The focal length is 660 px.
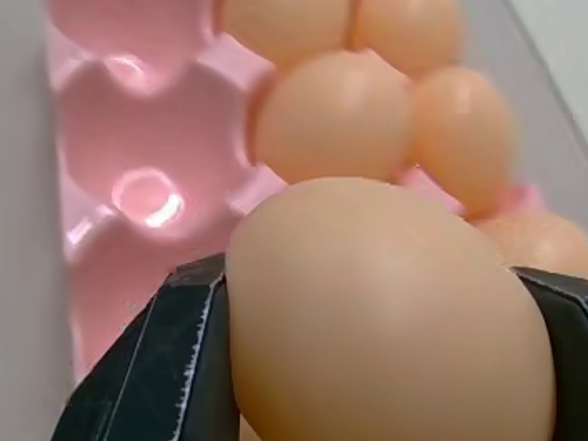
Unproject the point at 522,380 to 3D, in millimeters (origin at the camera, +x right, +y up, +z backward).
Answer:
(26, -18, -74)

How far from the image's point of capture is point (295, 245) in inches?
3.22

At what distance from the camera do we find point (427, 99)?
193 millimetres

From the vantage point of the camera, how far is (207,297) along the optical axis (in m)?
0.079

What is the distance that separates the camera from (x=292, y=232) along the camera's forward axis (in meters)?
0.084

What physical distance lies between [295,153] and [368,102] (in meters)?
0.024

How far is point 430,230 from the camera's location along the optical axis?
83 millimetres

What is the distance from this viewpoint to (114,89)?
17.5 cm

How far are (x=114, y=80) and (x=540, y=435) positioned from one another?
140 millimetres

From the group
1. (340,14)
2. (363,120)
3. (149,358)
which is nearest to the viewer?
(149,358)

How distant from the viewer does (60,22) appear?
19.1 cm

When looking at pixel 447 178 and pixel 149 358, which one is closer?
pixel 149 358

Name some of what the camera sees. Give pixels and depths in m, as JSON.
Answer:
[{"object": "egg", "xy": [385, 346], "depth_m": 0.073}]

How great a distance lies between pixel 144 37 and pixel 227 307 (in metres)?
0.146

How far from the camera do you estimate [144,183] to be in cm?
18.1

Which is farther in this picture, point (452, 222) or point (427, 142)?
point (427, 142)

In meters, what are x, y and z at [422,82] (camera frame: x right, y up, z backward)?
(0.039, 0.042, -0.200)

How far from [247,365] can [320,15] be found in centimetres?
14.7
